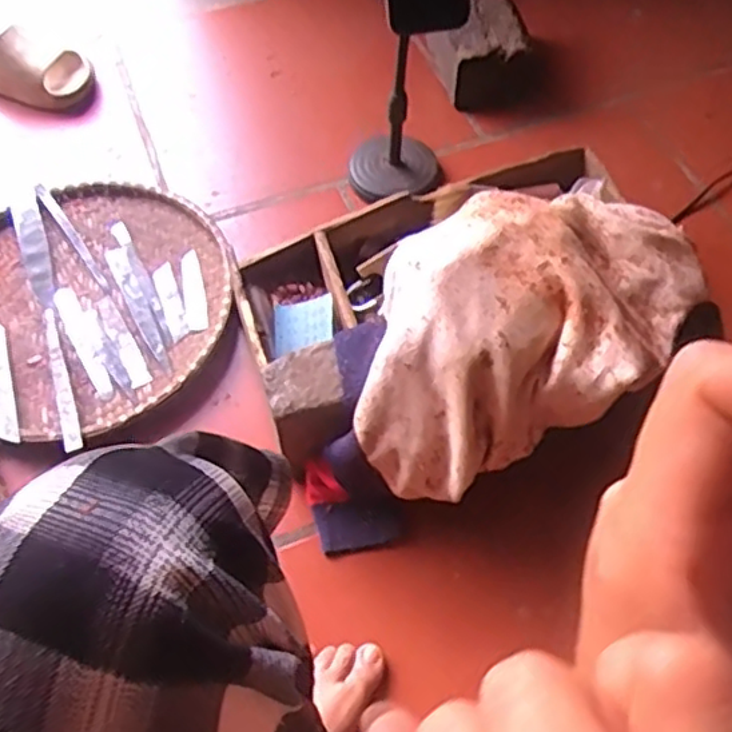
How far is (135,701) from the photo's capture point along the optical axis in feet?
0.805

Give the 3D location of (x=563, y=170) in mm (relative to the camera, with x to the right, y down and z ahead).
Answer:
(203, -202, 792)

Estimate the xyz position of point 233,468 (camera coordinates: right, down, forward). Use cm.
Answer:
(-6.3, 4.8, 36.1)

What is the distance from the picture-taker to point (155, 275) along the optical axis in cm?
85.0

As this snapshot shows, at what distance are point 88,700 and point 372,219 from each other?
605 millimetres

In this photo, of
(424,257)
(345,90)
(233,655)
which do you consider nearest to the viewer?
(233,655)

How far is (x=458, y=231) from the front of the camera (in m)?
0.621

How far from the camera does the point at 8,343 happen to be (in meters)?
0.790

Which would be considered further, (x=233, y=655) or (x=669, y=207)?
(x=669, y=207)

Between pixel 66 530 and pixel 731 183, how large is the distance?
2.981 ft

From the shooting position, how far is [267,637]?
277 millimetres

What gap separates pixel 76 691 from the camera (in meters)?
0.238

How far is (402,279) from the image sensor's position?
2.034 ft

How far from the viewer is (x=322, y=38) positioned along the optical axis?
1.045m

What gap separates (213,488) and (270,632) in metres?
0.056

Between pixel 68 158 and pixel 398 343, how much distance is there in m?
0.692

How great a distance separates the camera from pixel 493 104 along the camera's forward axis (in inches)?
41.41

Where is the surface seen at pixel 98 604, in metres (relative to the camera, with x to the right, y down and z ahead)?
(-0.084, 0.075, 0.240)

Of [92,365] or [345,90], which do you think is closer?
[92,365]

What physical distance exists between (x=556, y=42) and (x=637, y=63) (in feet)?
0.378

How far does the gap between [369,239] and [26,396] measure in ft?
1.260

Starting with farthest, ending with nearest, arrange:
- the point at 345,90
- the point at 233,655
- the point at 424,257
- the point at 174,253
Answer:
the point at 345,90 → the point at 174,253 → the point at 424,257 → the point at 233,655
